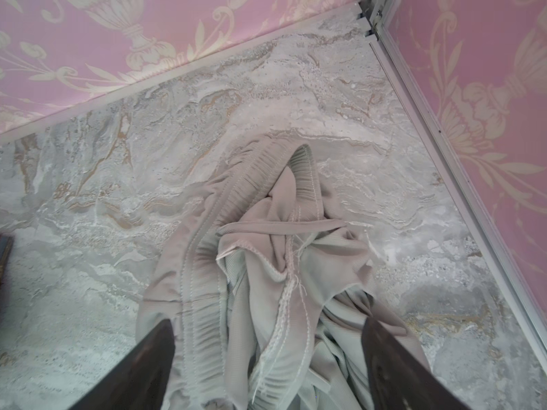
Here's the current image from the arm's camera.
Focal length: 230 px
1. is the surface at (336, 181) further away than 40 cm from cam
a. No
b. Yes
a. No
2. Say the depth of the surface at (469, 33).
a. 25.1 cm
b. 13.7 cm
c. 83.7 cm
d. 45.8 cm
a. 25.1 cm
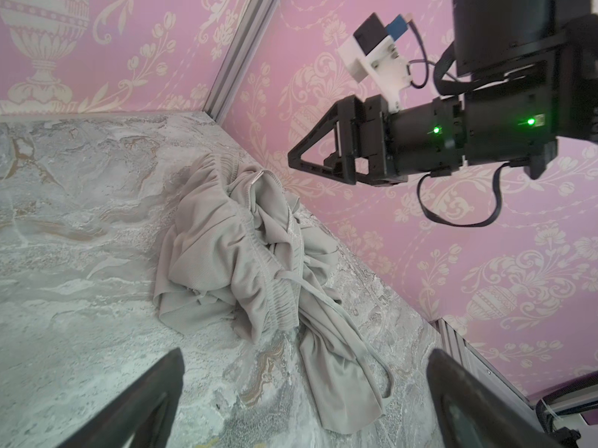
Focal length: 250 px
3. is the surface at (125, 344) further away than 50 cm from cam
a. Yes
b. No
b. No
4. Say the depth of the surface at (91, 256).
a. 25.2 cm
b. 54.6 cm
a. 25.2 cm
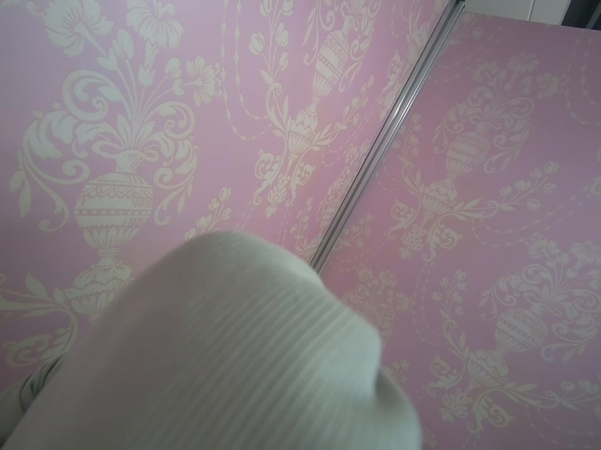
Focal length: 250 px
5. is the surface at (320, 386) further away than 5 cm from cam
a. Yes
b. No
a. Yes
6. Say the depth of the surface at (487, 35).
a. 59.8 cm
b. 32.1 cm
a. 59.8 cm
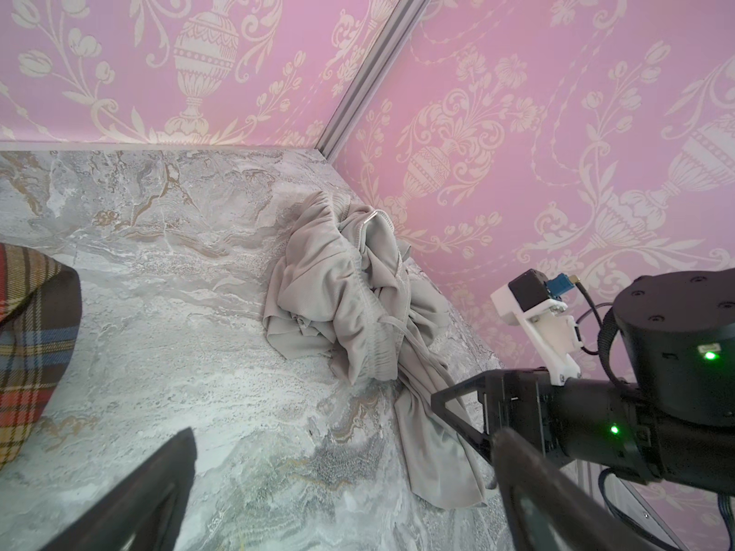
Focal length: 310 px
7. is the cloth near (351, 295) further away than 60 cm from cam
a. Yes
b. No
b. No
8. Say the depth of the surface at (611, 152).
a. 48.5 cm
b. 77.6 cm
a. 48.5 cm
